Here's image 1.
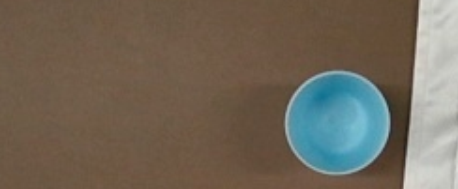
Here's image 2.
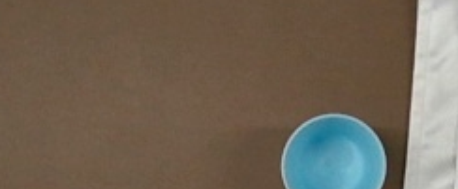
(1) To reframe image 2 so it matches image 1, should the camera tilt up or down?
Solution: Down
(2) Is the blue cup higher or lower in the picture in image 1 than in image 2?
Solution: Higher
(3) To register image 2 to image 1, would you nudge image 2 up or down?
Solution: Up
